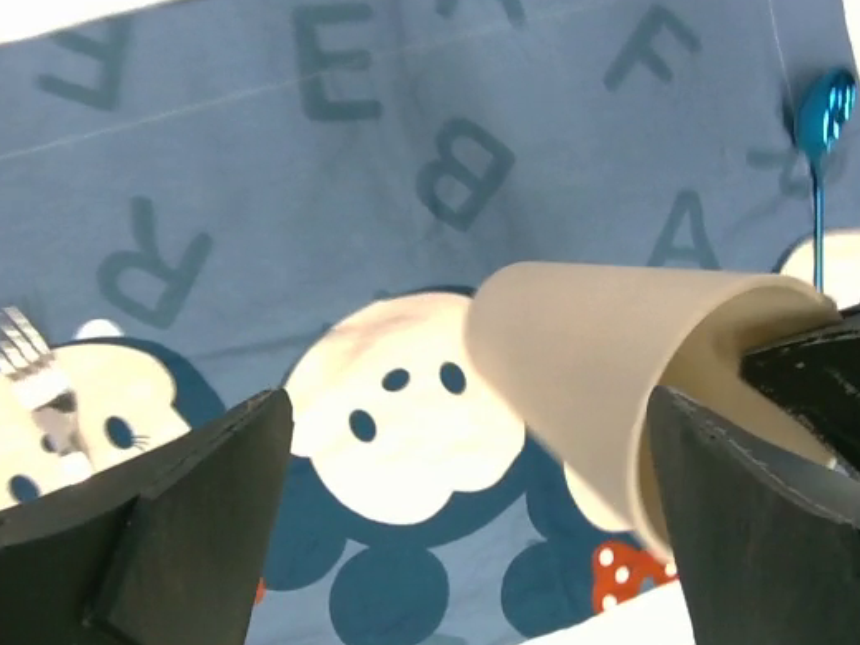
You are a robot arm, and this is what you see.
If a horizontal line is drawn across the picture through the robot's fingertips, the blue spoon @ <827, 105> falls above it.
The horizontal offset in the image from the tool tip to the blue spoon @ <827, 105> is 21.1 centimetres right.
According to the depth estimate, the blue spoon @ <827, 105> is 37.7 centimetres from the camera.
